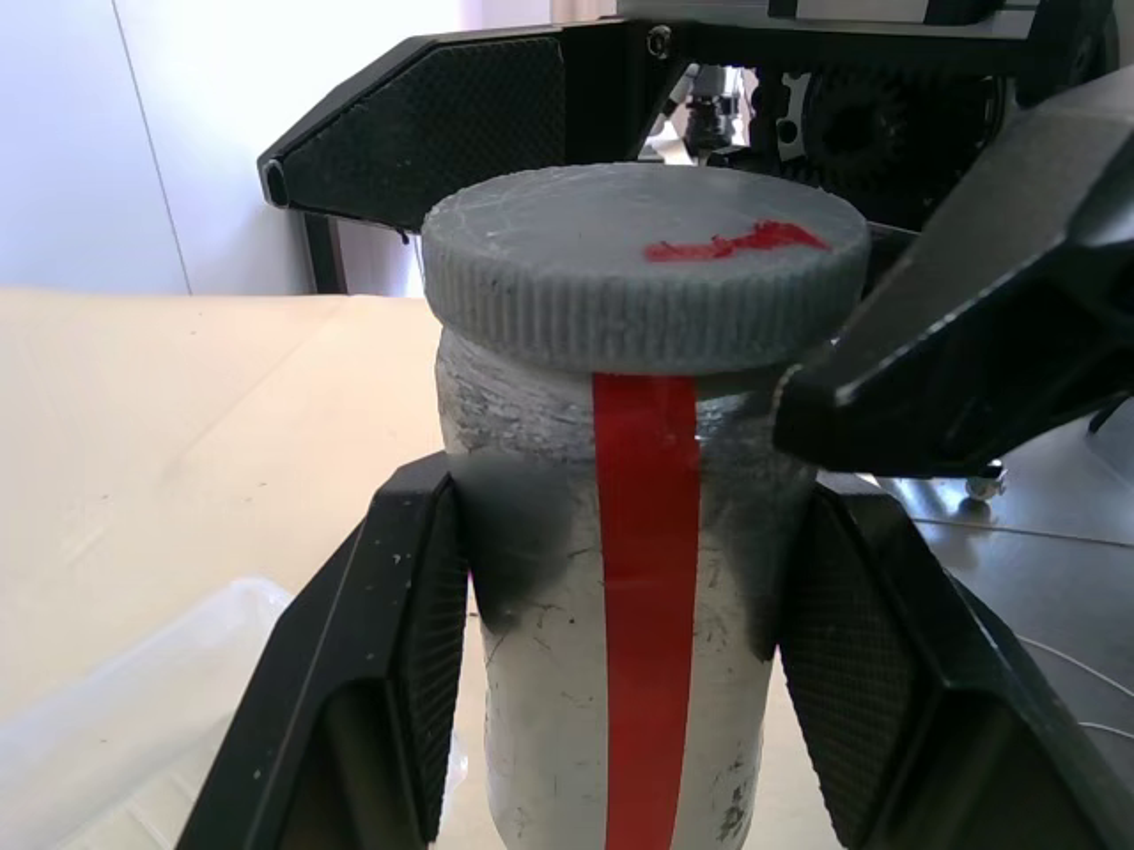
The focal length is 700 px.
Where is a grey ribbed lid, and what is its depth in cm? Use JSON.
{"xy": [541, 275], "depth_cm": 6.0}
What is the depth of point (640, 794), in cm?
8.5
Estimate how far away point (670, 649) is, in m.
0.076
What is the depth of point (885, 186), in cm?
11.2
